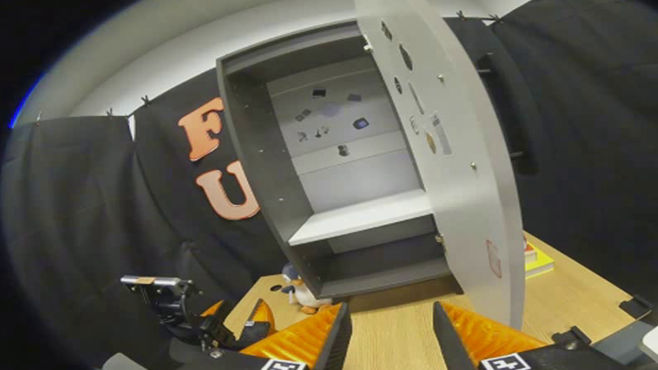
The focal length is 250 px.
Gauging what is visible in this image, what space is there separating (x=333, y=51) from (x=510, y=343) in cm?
88.8

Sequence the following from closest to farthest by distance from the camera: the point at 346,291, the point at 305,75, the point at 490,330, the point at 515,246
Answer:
the point at 490,330 → the point at 515,246 → the point at 346,291 → the point at 305,75

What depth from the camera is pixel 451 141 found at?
226 mm

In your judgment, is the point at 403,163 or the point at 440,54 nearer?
the point at 440,54

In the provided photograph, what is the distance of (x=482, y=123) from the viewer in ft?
0.48

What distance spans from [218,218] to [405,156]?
2.782ft

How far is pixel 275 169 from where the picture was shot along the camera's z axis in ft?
2.48

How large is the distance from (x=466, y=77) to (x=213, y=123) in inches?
41.87

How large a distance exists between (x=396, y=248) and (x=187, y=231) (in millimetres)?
935

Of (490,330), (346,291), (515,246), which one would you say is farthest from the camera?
(346,291)

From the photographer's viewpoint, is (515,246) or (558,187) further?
(558,187)

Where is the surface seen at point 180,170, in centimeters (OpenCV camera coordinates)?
(-69.7, -10.5, 97.8)

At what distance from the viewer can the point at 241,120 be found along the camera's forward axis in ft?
2.01

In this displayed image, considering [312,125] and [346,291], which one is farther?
[312,125]

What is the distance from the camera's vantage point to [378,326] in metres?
0.55

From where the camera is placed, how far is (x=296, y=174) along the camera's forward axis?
3.042 feet

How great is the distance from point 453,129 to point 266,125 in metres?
0.69

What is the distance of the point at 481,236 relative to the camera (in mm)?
218

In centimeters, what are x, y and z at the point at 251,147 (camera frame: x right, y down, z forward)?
(-21.2, -12.0, 64.1)

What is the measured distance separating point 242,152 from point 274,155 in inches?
7.84

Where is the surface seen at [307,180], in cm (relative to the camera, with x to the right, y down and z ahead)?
(-8.0, -1.9, 94.4)

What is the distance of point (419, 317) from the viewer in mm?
528

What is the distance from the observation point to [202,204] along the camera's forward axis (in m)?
1.02
